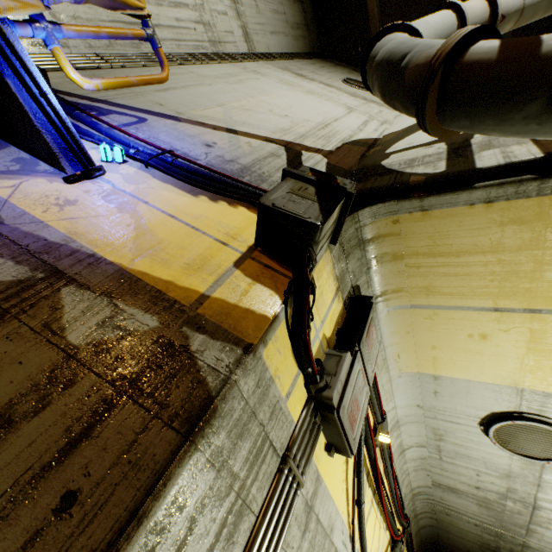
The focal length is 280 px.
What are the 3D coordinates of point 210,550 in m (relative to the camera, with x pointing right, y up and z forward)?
(-0.26, -1.08, 1.08)

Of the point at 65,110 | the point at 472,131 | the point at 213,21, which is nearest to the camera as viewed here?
the point at 472,131

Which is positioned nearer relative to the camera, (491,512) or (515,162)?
(515,162)

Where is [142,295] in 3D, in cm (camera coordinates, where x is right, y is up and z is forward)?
(-69, -10, 143)

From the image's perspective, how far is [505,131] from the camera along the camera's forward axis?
1.67 meters

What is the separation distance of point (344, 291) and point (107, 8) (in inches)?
122

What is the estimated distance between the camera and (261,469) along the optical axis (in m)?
1.37

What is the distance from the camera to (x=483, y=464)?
386cm

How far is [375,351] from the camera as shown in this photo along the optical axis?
8.31ft

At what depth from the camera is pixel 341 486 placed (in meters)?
2.28

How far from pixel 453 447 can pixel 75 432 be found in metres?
4.78

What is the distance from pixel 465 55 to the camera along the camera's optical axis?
1.70 metres

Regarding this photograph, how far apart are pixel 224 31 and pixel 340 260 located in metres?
6.88

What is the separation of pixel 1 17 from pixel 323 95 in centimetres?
545

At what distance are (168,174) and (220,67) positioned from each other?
185 inches

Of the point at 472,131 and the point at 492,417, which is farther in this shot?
the point at 492,417

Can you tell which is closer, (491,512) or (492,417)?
(492,417)

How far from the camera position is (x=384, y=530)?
139 inches

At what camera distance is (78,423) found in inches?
39.1

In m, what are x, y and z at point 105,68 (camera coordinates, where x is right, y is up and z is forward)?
(-2.37, 2.88, 3.84)

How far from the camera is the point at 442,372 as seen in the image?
325 cm

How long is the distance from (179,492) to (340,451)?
1.40m

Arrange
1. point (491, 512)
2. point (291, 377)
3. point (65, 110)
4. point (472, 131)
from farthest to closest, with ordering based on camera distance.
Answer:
point (491, 512), point (65, 110), point (472, 131), point (291, 377)
